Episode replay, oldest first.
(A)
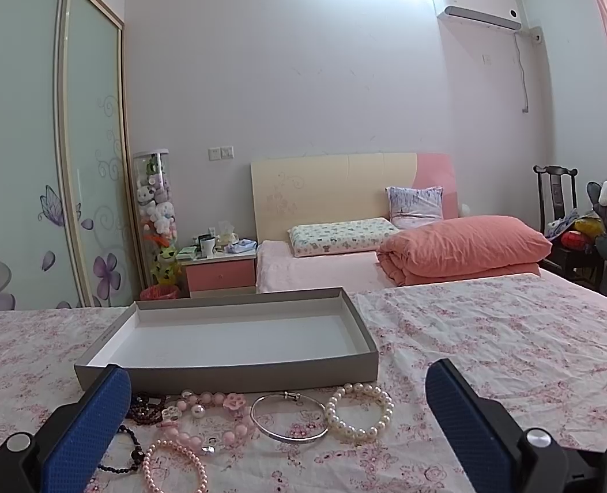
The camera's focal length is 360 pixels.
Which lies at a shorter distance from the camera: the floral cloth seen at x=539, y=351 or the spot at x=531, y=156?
The floral cloth seen at x=539, y=351 is closest.
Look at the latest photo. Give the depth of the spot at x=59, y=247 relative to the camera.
1.39m, roughly.
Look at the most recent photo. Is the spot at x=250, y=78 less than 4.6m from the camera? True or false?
True
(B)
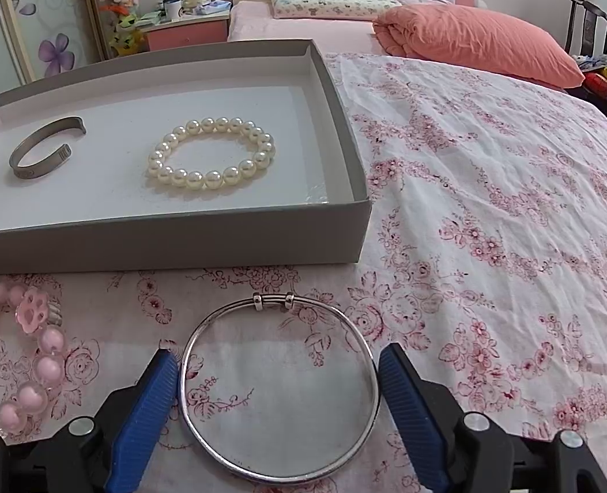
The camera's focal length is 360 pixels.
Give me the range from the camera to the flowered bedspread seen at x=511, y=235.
Close to 0.17m.
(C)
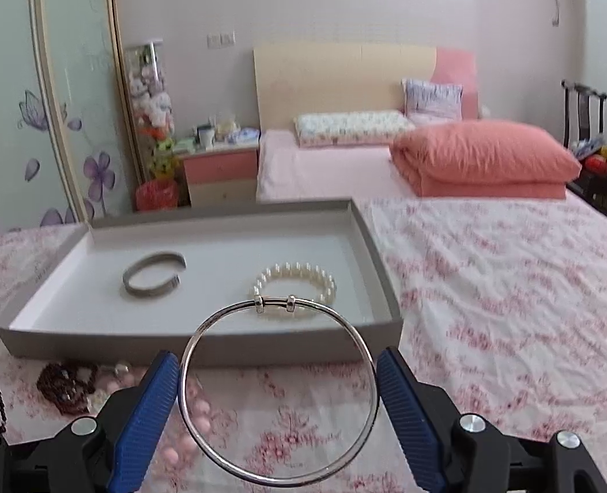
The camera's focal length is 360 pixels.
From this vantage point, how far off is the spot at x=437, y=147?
It's 1.12m away.
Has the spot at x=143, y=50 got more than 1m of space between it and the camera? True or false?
True
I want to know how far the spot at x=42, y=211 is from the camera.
1.21m, roughly.
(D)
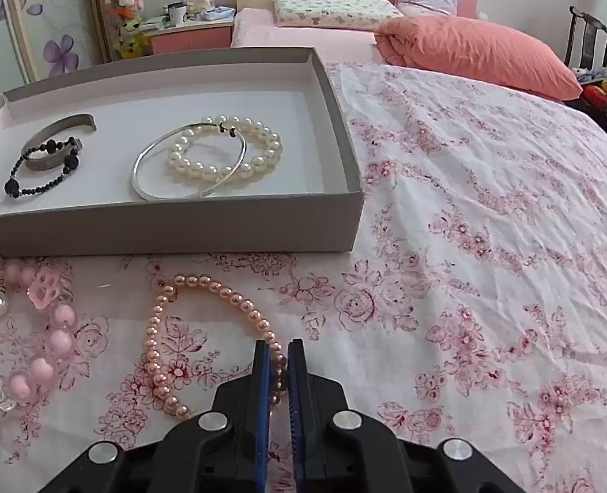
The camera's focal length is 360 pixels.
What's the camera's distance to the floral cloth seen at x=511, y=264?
Somewhere near 0.16m.
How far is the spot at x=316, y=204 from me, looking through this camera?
0.14m or so.
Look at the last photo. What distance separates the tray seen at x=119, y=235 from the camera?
The tray seen at x=119, y=235 sits about 0.14m away.
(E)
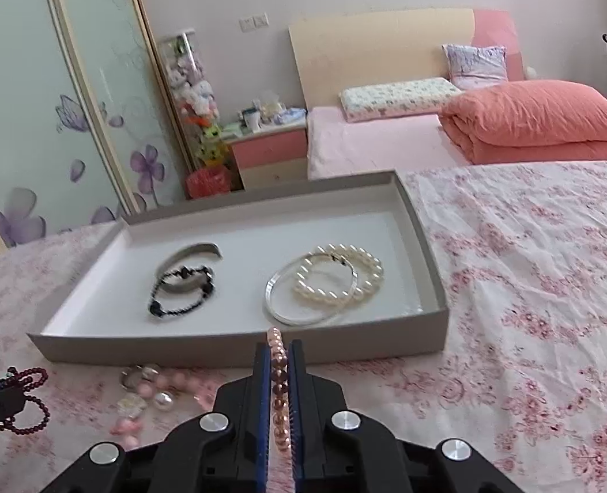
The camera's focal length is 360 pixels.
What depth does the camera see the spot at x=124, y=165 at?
The depth is 1.59m.
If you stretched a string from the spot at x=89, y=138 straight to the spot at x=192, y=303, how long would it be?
Straight line: 1.48m.
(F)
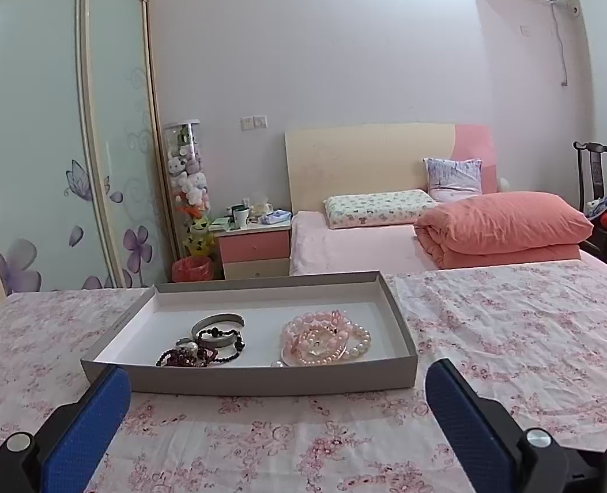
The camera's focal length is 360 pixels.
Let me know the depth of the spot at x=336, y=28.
Maybe 2.09m.
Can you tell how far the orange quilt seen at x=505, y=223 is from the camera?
It's 1.17m away.
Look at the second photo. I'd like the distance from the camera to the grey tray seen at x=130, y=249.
Maybe 0.13m.
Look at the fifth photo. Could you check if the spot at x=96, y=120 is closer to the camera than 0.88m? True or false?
False
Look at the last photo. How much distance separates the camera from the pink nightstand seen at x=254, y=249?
Around 2.13m.
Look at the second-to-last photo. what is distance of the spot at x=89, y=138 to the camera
Around 1.34m.
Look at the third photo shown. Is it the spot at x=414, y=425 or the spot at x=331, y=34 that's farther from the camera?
The spot at x=331, y=34, by depth.
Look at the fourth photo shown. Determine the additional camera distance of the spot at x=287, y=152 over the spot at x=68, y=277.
Depth difference is 0.07m.
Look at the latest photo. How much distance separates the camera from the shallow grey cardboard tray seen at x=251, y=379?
It's 0.28m away.
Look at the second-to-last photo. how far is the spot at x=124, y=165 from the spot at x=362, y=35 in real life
The distance is about 1.53m.
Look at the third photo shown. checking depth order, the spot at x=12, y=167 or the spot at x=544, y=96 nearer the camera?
Pretty sure it's the spot at x=12, y=167.
